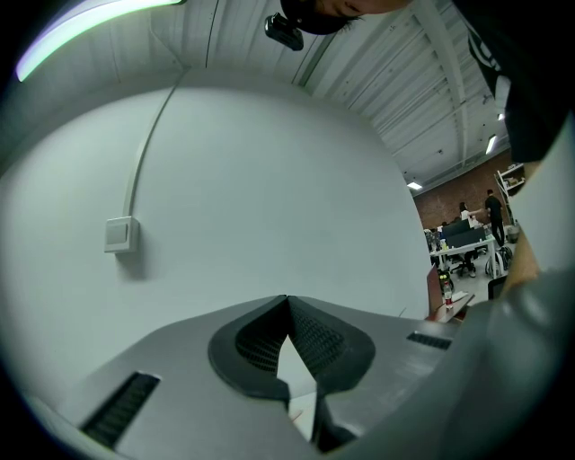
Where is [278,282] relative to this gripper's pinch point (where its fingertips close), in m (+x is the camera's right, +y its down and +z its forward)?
(-0.038, 0.102, 0.269)

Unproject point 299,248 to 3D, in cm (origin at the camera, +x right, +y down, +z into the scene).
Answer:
(3.7, 6.2, 44.0)

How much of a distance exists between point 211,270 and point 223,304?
0.092 meters

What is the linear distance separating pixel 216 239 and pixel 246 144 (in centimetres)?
39.2

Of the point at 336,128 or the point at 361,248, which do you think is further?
the point at 336,128

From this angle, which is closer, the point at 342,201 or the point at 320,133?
the point at 342,201

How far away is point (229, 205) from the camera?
38.8 cm

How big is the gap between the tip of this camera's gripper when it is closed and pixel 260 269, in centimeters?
28.2

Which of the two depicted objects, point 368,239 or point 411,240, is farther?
point 411,240

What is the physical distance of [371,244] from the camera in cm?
60.8

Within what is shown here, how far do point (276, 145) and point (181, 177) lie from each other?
1.290 feet

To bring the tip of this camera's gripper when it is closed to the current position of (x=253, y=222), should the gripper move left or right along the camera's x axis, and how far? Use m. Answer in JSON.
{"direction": "left", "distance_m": 0.113}

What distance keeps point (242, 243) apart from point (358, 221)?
1.754 ft

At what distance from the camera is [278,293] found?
36.8cm

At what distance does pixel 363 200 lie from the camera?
681 mm

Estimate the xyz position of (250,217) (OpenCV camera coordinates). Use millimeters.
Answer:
(-116, -35, 403)

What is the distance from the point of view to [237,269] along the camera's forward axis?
34.6 centimetres

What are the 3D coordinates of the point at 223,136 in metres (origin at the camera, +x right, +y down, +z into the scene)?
(-0.258, -0.370, 0.446)

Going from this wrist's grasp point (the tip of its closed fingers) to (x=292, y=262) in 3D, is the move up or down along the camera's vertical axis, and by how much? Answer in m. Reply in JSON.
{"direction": "down", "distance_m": 0.051}

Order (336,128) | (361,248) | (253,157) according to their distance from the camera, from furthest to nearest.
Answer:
(336,128)
(361,248)
(253,157)

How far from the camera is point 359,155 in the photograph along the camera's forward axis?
847mm

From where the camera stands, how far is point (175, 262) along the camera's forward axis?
0.286 meters

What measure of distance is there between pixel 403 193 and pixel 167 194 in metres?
1.674

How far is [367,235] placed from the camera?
613 mm

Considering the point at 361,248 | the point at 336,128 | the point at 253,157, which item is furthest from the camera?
the point at 336,128

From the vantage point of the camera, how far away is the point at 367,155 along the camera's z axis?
35.73 inches

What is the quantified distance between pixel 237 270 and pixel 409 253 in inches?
43.88
